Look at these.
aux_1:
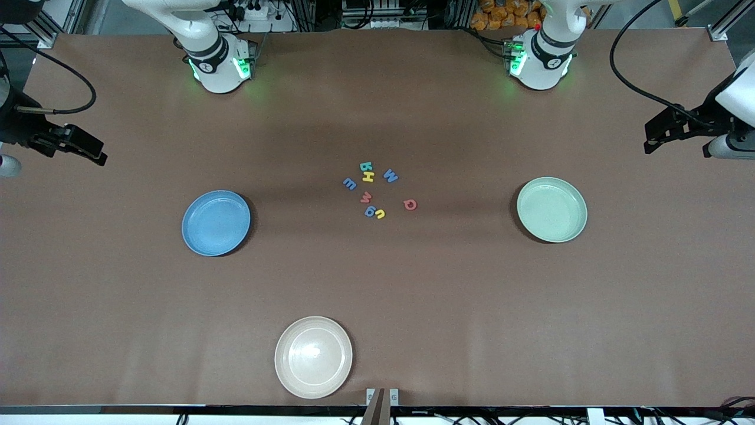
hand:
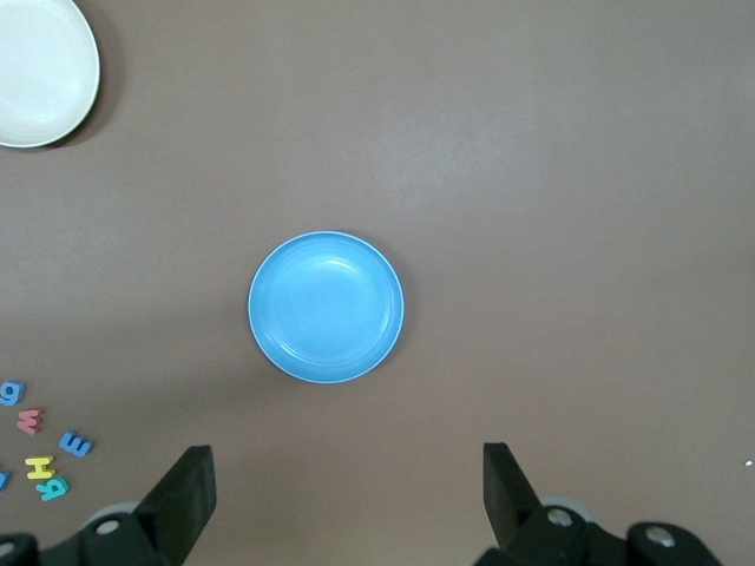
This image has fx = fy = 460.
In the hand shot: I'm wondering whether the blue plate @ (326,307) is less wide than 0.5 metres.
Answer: yes
